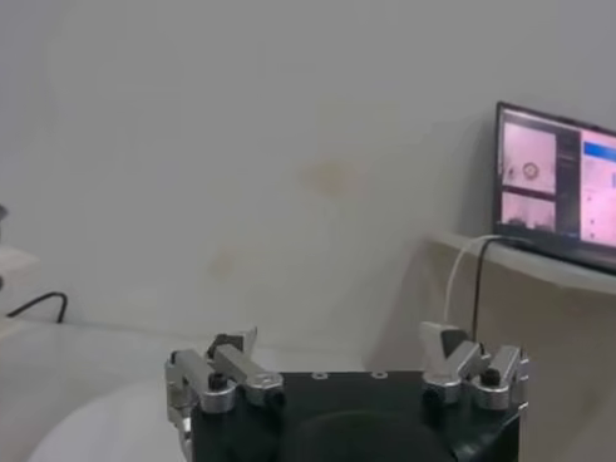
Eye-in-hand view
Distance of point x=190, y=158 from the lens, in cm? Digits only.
69.9

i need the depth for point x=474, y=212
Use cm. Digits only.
77.6

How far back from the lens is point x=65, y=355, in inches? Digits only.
23.1

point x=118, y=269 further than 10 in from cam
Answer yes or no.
yes

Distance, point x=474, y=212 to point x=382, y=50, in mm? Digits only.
342

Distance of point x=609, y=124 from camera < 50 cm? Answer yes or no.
no

